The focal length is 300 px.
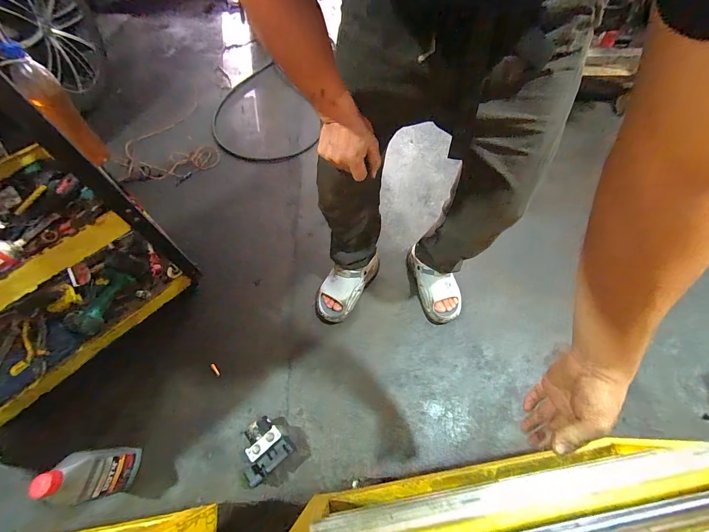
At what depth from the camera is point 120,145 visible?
143.2cm

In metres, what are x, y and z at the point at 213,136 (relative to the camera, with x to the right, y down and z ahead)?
(-0.671, -0.618, 1.435)

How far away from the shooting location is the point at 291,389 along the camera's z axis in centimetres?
89.7

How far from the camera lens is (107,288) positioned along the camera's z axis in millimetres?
961

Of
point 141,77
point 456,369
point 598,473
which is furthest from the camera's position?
point 141,77

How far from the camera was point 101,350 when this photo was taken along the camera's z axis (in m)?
0.922

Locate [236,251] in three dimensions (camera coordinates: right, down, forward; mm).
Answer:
(-469, -56, 1189)

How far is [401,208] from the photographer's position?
123.7cm

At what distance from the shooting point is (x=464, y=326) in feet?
3.256

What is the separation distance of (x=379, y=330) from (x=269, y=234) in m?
0.579

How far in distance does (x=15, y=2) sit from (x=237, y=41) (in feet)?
3.397

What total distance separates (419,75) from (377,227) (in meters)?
0.393

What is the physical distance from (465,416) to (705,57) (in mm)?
852

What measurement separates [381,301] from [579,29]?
0.791 metres

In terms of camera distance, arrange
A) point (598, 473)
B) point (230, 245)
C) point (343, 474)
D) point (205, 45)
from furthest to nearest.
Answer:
1. point (205, 45)
2. point (230, 245)
3. point (343, 474)
4. point (598, 473)

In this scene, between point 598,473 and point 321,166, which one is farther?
point 321,166

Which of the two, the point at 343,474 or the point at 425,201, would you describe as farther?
the point at 425,201

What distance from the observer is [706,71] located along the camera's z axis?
21.4 centimetres

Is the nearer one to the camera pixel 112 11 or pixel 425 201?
pixel 425 201

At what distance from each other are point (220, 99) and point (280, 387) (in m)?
1.539

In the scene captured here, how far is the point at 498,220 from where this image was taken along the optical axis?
62.9 centimetres

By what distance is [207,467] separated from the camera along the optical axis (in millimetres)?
803

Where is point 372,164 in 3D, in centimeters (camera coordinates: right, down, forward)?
(3.3, -19.0, 56.3)
